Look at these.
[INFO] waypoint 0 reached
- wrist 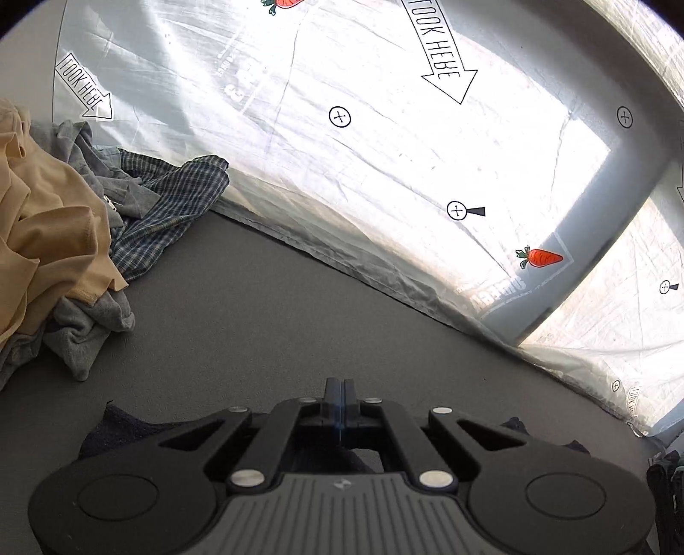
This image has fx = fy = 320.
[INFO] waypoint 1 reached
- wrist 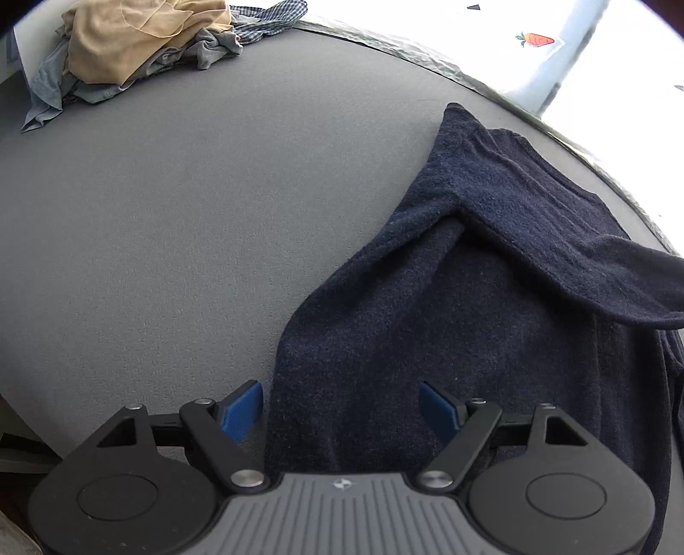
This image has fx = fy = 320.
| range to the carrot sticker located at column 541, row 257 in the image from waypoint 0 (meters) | 0.38 |
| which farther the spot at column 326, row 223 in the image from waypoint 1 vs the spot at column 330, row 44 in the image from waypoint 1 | spot at column 330, row 44 in the image from waypoint 1 |
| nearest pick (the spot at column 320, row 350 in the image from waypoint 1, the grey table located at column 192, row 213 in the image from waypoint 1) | spot at column 320, row 350 in the image from waypoint 1 |
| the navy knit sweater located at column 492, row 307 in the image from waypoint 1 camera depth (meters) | 0.21 |
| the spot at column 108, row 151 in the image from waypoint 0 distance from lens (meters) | 0.35 |
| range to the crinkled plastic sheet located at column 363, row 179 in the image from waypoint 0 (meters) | 0.39 |
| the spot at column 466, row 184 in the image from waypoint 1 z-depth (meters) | 0.25 |
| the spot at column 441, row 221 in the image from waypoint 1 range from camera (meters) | 0.22 |
